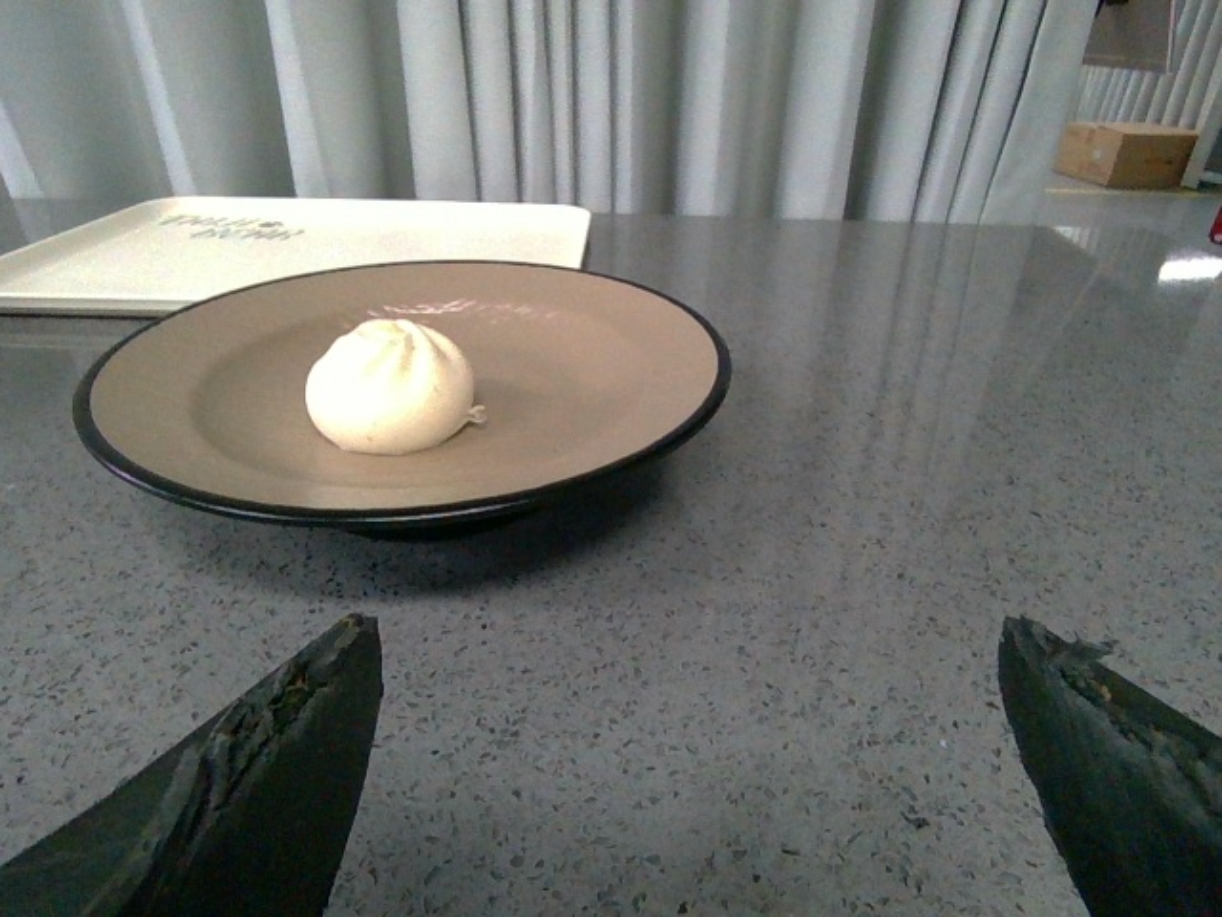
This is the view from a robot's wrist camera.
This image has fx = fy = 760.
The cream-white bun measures 2.2 in across.
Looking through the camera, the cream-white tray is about 21.9 in away.
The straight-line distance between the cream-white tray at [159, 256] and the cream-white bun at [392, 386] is 16.6 in.
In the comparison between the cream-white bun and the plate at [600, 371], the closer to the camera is the cream-white bun.
